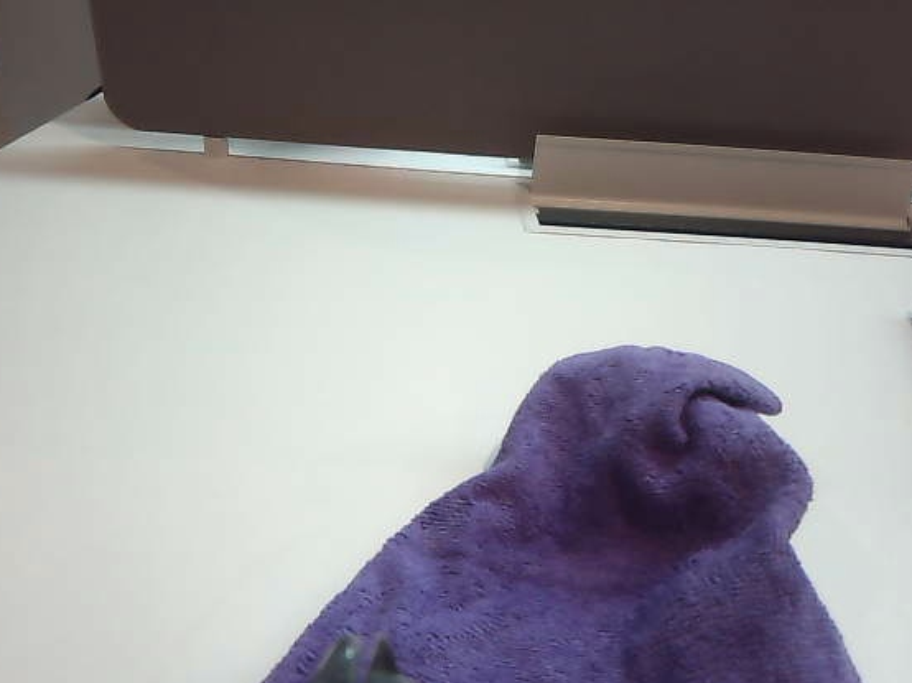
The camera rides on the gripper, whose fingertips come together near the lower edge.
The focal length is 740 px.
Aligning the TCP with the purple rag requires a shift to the right.
